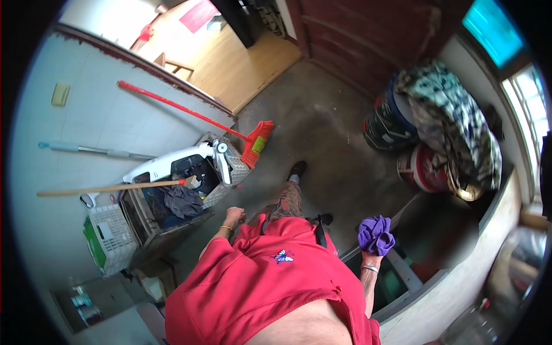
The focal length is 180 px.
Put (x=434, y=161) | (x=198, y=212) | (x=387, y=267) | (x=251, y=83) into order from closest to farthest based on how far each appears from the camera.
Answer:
(x=434, y=161) < (x=387, y=267) < (x=198, y=212) < (x=251, y=83)

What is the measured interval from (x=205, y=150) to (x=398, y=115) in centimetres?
98.7

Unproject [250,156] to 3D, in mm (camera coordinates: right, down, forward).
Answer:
(-244, -142, 1281)

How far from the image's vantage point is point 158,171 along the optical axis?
2.663ft

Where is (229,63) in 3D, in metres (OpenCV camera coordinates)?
(-0.493, -1.029, 1.333)

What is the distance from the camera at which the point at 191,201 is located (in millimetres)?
1100

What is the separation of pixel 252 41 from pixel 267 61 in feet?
1.09

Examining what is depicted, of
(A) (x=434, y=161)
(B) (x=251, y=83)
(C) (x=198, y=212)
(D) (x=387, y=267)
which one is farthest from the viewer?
(B) (x=251, y=83)

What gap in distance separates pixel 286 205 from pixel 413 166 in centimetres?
76.4

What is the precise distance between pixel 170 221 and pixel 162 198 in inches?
6.80

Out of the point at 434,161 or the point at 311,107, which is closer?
the point at 434,161

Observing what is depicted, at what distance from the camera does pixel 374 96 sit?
1.02m

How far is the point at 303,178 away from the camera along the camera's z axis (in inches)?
48.78

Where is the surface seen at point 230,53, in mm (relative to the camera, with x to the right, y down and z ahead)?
(-499, -1157, 1329)

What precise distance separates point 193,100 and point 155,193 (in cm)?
70.3

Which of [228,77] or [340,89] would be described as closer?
[340,89]

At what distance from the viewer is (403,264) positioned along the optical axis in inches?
25.49

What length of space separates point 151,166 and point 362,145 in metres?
1.34

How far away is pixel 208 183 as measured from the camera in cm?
118.8

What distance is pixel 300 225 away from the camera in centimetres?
44.1

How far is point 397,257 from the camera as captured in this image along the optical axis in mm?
705

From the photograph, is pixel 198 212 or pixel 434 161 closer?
pixel 434 161

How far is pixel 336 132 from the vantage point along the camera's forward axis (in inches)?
46.87
